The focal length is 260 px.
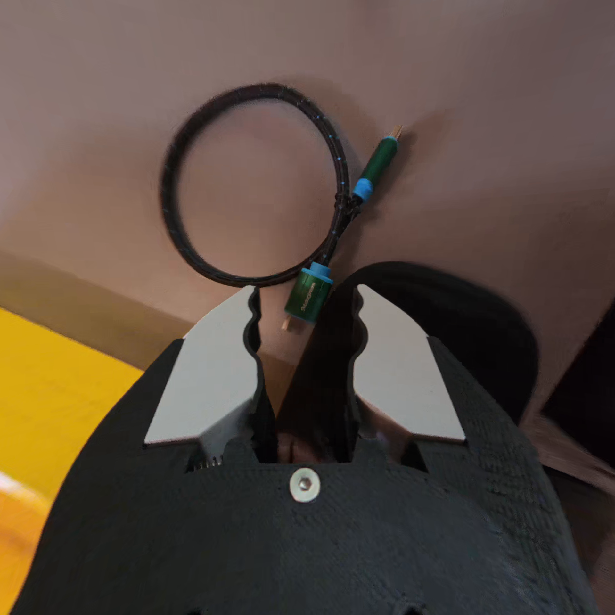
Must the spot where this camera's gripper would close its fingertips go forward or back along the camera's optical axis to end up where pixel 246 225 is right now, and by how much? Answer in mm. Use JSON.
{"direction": "forward", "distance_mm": 32}

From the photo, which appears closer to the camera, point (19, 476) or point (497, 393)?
point (19, 476)

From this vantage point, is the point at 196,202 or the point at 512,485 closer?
the point at 512,485

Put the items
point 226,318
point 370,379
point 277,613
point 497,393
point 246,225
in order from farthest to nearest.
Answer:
point 246,225
point 497,393
point 226,318
point 370,379
point 277,613

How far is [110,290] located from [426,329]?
221mm

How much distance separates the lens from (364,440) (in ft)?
0.20

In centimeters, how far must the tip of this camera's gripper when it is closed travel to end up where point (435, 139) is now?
12.0

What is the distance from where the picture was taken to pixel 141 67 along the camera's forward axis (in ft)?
0.58

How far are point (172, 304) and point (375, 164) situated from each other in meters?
0.16

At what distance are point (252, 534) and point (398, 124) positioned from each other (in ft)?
0.65

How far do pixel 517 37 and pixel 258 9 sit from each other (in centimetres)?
15.4

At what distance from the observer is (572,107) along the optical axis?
5.63 inches

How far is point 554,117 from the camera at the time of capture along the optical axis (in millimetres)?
145

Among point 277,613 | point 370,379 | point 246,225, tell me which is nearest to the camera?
point 277,613

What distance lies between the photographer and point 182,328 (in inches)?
7.37

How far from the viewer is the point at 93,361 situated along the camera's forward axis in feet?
0.55

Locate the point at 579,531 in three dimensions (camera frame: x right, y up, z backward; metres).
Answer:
(0.218, -0.180, -0.207)

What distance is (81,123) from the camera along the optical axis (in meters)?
0.19

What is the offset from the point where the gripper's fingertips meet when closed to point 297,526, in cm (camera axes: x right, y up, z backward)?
(-0.1, -4.7, 10.0)

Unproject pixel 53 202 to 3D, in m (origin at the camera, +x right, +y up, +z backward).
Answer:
(-0.191, 0.079, -0.194)

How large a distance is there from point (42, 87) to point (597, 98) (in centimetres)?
35.8

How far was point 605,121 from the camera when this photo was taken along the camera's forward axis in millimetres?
141

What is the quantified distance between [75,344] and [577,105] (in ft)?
1.11

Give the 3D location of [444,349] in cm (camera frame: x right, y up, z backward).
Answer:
(4.6, -1.4, -8.6)

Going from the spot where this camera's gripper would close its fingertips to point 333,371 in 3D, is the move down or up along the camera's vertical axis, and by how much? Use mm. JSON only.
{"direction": "down", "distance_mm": 48}

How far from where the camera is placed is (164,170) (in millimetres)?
175

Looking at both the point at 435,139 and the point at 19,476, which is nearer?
the point at 19,476
